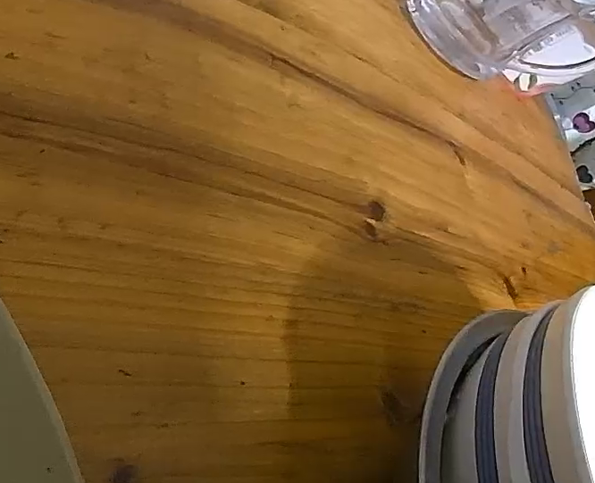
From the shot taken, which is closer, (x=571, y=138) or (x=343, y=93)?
(x=343, y=93)

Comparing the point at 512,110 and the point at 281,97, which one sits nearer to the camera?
the point at 281,97

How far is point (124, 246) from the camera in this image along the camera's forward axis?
14.2cm

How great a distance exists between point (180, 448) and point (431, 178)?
0.577 feet

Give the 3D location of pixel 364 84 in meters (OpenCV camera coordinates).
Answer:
(0.028, -0.075, 0.254)

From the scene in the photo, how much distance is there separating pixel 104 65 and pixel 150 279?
0.075 metres

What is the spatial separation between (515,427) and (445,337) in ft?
0.300

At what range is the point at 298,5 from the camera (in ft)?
0.821

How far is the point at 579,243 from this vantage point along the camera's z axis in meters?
0.347

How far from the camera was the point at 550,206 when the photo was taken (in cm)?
34.1

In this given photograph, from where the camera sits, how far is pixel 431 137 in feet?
0.891

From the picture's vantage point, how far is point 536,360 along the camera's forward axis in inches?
4.83

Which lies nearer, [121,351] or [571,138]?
[121,351]

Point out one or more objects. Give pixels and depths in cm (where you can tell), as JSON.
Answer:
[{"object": "round knotted wooden table", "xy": [151, 123], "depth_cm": 16.6}, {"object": "clear glass mug", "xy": [509, 17]}, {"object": "small blue-patterned plate", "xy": [434, 428], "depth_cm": 13.1}]

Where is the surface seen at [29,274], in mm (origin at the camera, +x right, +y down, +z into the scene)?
(-66, 4, 123)

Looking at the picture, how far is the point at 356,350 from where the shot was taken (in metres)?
0.174

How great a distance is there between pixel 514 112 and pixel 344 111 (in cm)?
19.9

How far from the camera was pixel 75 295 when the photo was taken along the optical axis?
0.128 m
